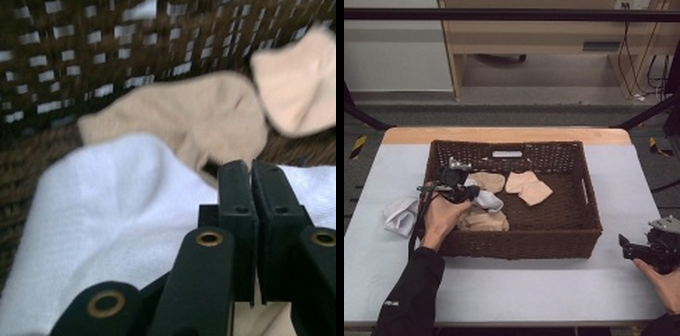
Roughly how far is pixel (51, 32) from the beige sock at (197, 116) in the actual scene, in cm? about 8.3 cm
Depth of the beige sock at (197, 116) from the viewer, in cm? about 18.7 cm
Give the depth of pixel (89, 122) relative to the camera. Answer in cm. about 17.7 cm
Work out how far pixel (18, 125) is from the camera's viewpoint. Answer in cm. about 19.3 cm
How far back from the lens is pixel (51, 32), in cm? about 15.5 cm
